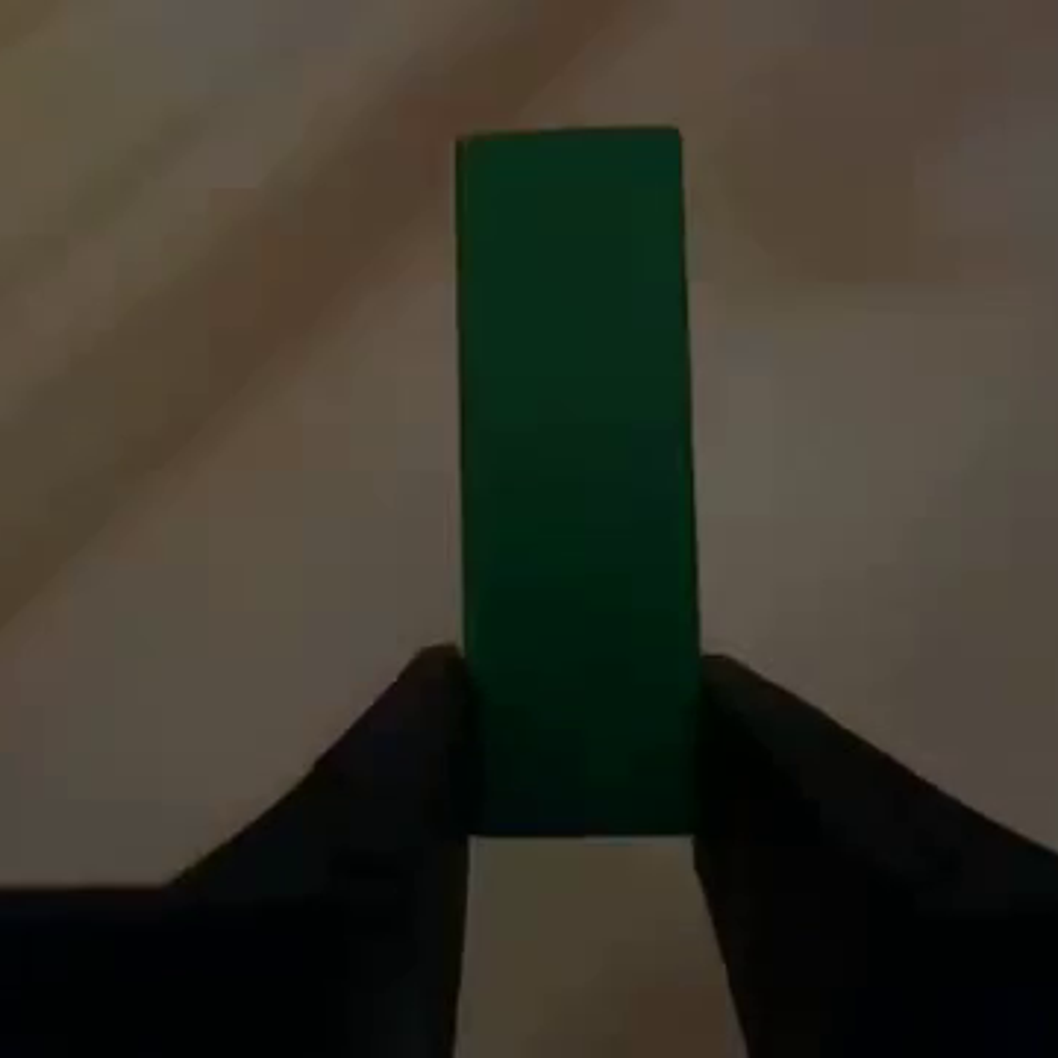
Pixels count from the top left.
Work out how long the green block is. (Unit: cm) Answer in JSON.
Answer: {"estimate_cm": 7.3}
the green block how wide
(Unit: cm) Answer in JSON.
Answer: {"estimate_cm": 2.4}
Depth to the green block, please. (Unit: cm) Answer in JSON.
Answer: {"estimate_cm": 10.0}
